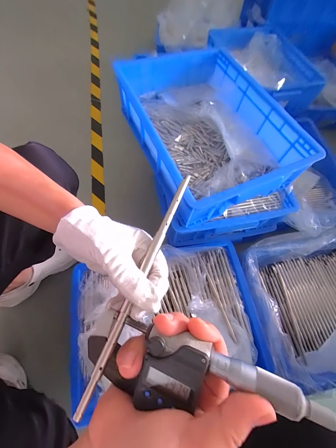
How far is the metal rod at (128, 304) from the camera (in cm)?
17.1
